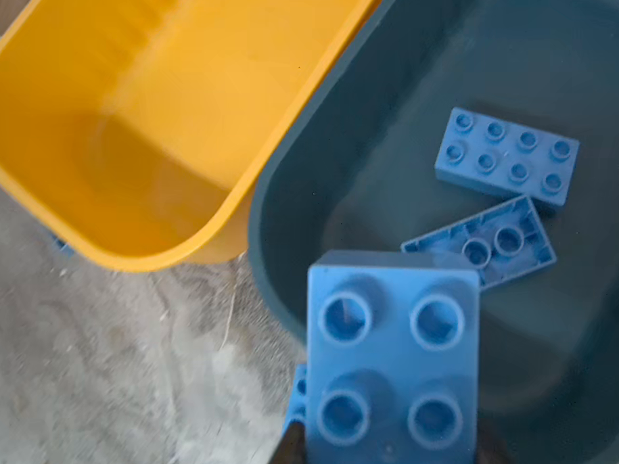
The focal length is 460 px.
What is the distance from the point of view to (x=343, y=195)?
0.797 ft

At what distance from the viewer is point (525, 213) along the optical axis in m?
0.20

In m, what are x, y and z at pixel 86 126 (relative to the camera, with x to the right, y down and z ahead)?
(-0.131, -0.062, 0.300)

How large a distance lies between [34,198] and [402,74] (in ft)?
0.59

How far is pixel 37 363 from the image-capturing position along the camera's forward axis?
0.29m

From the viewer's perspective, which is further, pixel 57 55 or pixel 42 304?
pixel 42 304

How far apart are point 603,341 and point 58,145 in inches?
11.69

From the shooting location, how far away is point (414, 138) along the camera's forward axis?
241 mm

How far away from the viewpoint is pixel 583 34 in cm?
22.0

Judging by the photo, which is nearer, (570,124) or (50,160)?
(570,124)

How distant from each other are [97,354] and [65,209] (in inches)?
3.35

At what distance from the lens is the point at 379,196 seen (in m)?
0.24

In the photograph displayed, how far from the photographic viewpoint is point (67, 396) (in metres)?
0.28

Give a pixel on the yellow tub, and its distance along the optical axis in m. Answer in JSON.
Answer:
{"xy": [207, 1], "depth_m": 0.304}

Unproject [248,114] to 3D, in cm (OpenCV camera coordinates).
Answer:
(-3.4, -6.7, 27.8)

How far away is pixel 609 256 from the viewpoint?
19.8 centimetres

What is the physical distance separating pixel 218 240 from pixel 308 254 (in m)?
0.04

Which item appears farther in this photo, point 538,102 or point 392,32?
point 538,102
